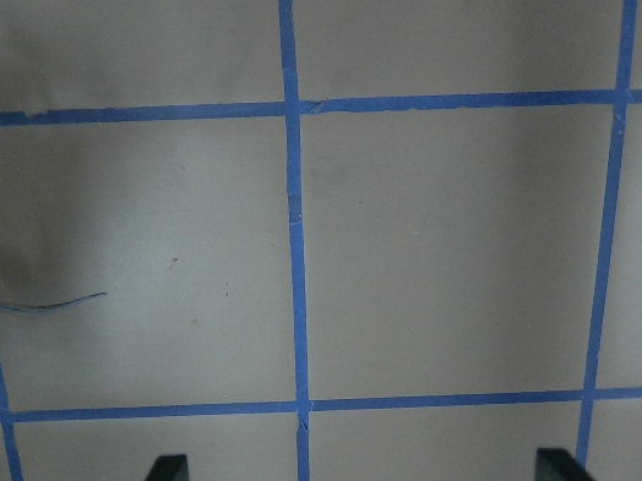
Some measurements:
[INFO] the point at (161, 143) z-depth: 0.417 meters
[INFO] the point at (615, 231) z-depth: 0.443 meters
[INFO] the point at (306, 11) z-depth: 0.399 meters
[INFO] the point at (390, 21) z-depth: 0.402 meters
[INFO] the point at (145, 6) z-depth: 0.395 meters
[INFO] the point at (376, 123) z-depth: 0.418 meters
